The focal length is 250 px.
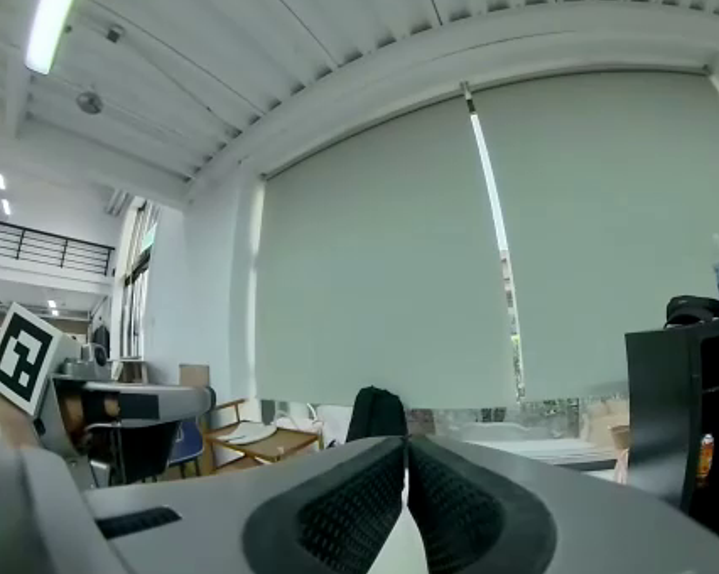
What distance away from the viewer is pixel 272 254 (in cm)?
189.9

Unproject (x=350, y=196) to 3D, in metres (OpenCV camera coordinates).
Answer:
(-0.069, -0.571, 1.591)

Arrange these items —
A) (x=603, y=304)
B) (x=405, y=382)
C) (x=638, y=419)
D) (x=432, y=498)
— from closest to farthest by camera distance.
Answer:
(x=432, y=498) < (x=638, y=419) < (x=603, y=304) < (x=405, y=382)

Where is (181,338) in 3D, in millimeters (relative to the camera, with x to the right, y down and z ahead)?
(-1645, 437, 2148)

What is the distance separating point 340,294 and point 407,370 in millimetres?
585

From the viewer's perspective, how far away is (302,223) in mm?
1780

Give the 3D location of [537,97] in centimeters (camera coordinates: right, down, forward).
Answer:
(94.8, -112.7, 104.3)

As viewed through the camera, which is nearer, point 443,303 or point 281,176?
point 443,303

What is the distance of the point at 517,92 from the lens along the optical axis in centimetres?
111.5

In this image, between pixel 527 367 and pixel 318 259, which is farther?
pixel 318 259

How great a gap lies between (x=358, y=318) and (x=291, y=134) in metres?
1.521

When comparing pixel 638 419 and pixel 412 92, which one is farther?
pixel 412 92

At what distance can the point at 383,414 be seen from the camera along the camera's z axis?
1135mm

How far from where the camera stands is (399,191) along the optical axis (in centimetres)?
140.3

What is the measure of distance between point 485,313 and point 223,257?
1871 millimetres

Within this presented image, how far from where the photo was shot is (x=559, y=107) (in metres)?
0.967

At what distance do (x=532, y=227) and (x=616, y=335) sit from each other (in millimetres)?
610

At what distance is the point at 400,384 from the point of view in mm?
1200

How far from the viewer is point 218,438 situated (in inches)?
42.27

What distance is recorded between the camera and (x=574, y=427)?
3.280ft

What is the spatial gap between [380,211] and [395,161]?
343 millimetres

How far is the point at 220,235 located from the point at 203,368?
1058 mm

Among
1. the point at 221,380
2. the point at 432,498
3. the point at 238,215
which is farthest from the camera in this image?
the point at 238,215
